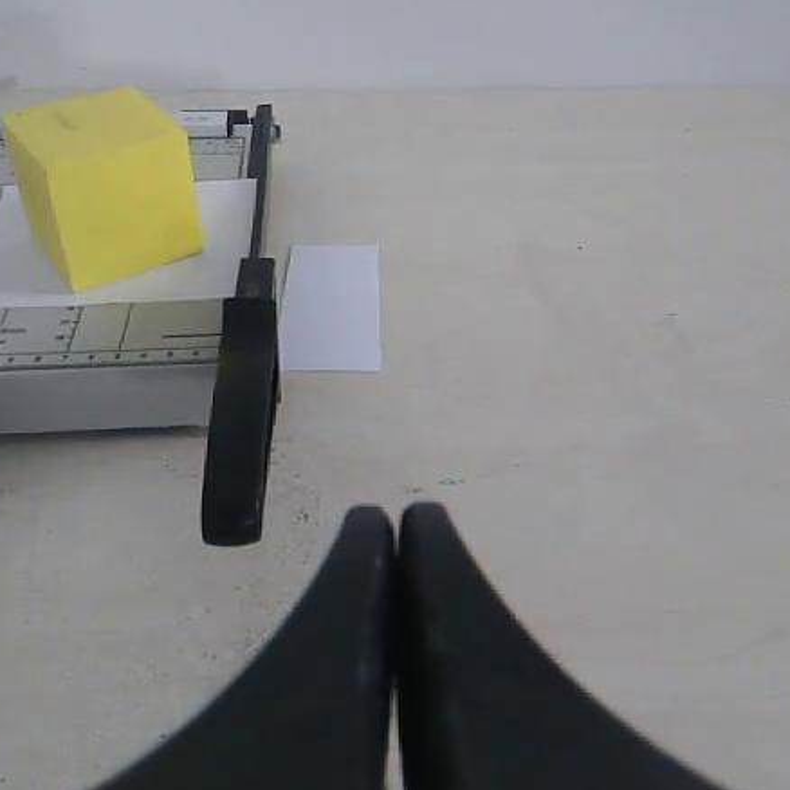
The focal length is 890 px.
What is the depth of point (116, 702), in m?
0.279
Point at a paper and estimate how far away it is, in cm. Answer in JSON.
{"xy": [9, 273], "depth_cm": 39.8}
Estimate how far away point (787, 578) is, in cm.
32.1
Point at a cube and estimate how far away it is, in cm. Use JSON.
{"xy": [101, 161], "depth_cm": 36.0}
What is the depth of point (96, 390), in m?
0.352
